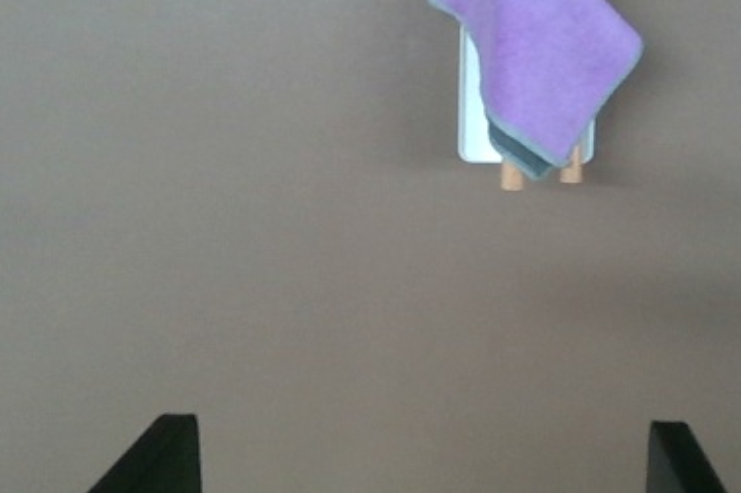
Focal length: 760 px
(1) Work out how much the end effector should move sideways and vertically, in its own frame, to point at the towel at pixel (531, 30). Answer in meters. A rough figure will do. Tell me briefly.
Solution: Go 0.05 meters to the right and 0.13 meters up.
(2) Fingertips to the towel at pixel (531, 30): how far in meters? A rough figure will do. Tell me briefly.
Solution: I estimate 0.34 meters.
